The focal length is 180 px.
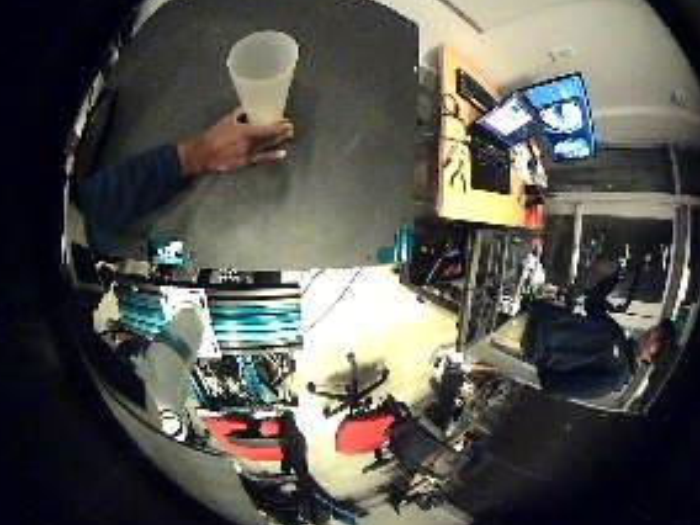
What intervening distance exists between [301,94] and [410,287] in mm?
1119

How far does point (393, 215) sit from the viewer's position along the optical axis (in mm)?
422

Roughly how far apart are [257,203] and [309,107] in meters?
0.223

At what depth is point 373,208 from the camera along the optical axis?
0.401m

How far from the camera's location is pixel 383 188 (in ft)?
1.304

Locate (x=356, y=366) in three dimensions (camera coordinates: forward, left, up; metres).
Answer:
(1.436, -0.017, -0.831)

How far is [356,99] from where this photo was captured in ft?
1.059

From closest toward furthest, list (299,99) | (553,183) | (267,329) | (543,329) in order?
(299,99), (267,329), (543,329), (553,183)

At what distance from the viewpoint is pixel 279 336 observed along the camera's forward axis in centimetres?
48.3

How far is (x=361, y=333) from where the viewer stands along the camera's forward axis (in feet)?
4.790

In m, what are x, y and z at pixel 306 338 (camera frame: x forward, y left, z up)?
(1.309, 0.314, -0.541)

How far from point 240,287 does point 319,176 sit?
0.324m

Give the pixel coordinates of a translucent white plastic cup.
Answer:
(262,75)

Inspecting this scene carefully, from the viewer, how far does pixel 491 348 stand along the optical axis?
1891mm

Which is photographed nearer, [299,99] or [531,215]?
[299,99]

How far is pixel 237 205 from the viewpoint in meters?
0.314

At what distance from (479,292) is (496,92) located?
3.313 feet
